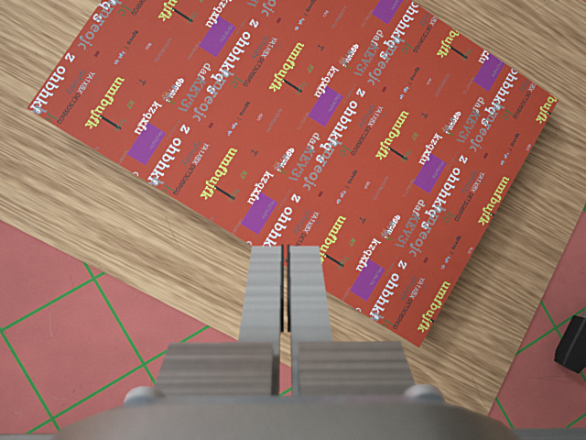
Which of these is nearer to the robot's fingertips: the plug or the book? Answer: book
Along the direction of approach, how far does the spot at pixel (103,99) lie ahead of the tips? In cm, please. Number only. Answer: 12.1
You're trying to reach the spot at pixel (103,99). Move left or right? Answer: left
